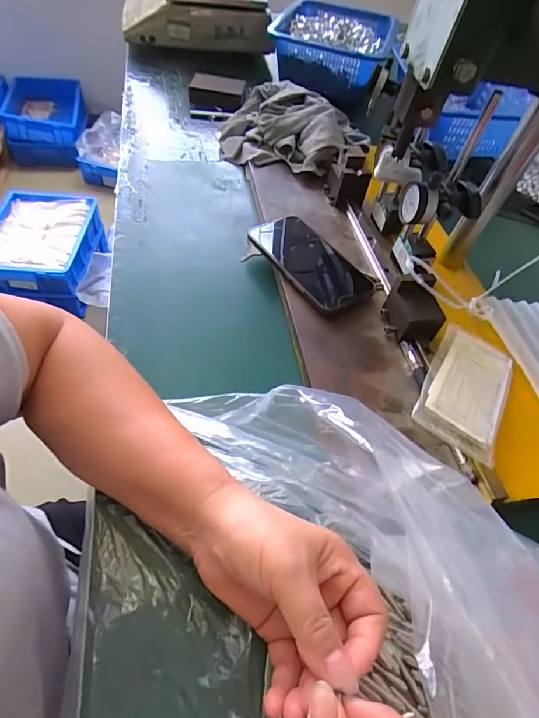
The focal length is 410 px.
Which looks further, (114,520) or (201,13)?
(201,13)

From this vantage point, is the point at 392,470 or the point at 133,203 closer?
the point at 392,470

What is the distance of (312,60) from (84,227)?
959 mm

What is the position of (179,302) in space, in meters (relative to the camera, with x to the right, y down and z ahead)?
(-0.107, -0.067, 0.485)

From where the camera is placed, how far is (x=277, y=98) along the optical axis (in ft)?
2.15

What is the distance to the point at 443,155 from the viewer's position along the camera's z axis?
491 mm

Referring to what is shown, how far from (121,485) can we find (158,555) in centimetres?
5.9

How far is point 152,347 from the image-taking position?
0.47 m

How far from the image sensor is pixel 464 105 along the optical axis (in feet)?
1.98

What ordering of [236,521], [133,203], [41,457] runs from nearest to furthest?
[236,521]
[41,457]
[133,203]

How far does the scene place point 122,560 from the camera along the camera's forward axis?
11.17 inches

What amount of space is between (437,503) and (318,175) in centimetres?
49.4

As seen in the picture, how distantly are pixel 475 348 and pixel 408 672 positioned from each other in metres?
0.29

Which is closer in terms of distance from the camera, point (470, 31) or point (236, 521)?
point (236, 521)

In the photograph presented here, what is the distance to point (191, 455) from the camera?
0.28m

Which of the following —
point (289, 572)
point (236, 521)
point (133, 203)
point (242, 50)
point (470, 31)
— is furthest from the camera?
point (242, 50)

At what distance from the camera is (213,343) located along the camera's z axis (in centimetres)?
48.0

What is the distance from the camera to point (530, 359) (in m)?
0.43

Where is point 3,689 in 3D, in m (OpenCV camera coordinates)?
(-0.132, 0.165, 0.203)

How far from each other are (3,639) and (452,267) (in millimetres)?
550

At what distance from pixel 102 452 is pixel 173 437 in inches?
2.02

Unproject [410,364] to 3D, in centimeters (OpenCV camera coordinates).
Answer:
(14.2, 0.6, 41.1)

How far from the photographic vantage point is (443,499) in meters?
0.29
